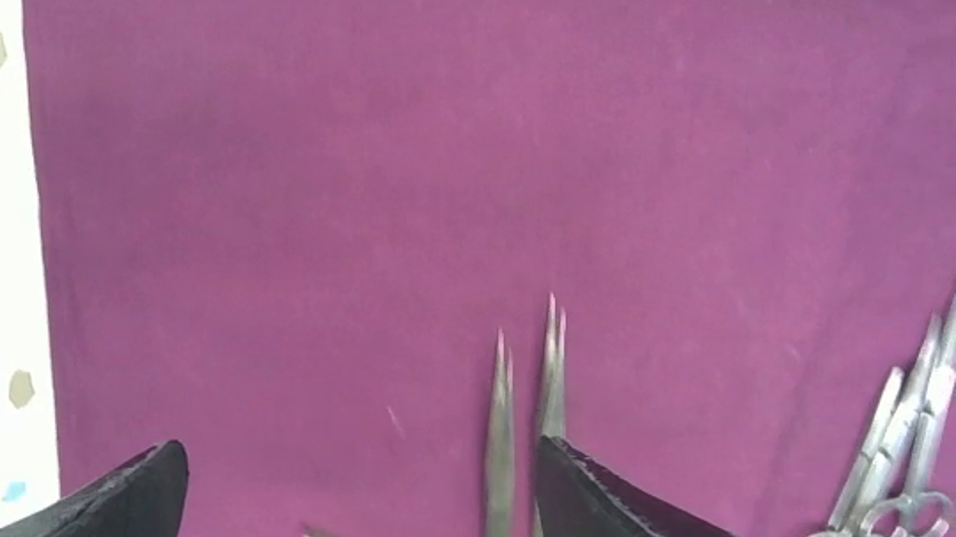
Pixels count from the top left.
Relative to the gripper, is the cloth at (339, 130) on the left? (Y/N) -> Y
Relative to the gripper, is the tweezers at (552, 389) on the left? (Y/N) -> N
Report the depth value at the cloth at (339, 130). Measure in cm. -> 24.0
How far forward, along the gripper's axis, is the tweezers at (552, 389) from the tips of the jaws? Measure in cm. -> 8.9
